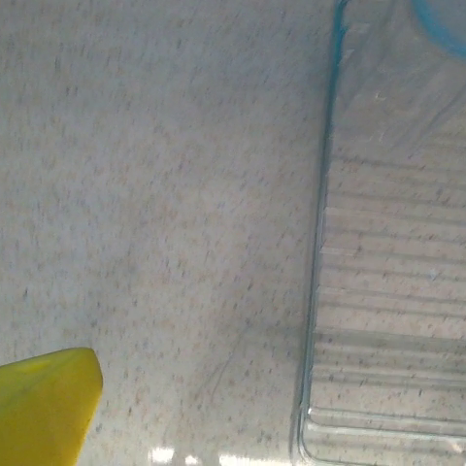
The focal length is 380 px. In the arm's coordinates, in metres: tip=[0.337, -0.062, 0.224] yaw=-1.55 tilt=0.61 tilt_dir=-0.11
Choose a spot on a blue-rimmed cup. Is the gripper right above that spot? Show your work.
Blue-rimmed cup: pixel (426, 97)
Where the gripper would land: (264, 309)
Gap right in the image ≈ 0.091 m
Gap up in the image ≈ 0.127 m
Image right, in the arm's axes = (cos(yaw), sin(yaw)) = (cos(-1.55), sin(-1.55)) = (0.021, -1.000)
Image up, in the arm's axes = (-sin(yaw), cos(yaw)) = (1.000, 0.021)
Move = gap right · image right + gap up · image up = 0.091 · (0.021, -1.000) + 0.127 · (1.000, 0.021) = (0.129, -0.088) m
New position = tip + move = (0.337, -0.062) + (0.129, -0.088) = (0.466, -0.150) m
Length of the move = √(0.129² + (-0.088)²) = 0.156 m
Lined up (within 0.02 m)? 0.156 ≥ 0.02, so no
